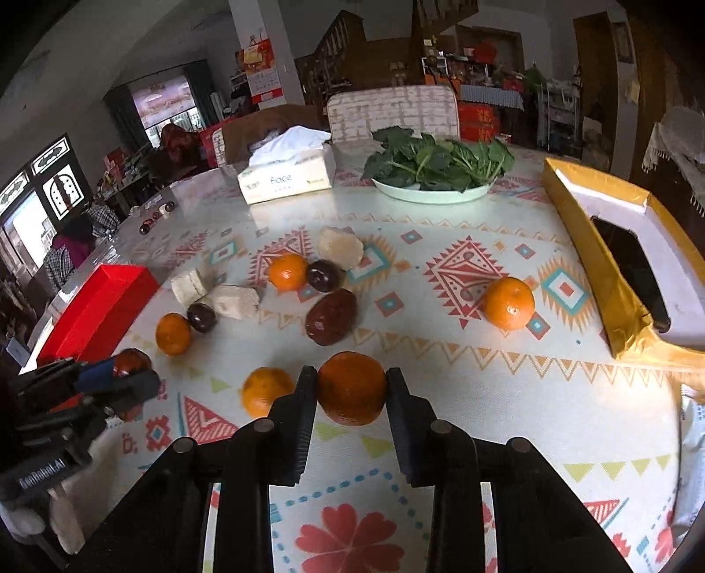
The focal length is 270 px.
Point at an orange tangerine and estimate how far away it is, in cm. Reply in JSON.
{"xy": [351, 388], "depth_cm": 10.4}
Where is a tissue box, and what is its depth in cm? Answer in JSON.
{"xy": [287, 176], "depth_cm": 35.6}
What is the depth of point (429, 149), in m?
0.275
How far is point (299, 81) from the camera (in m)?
2.058
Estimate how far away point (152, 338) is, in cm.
23.0
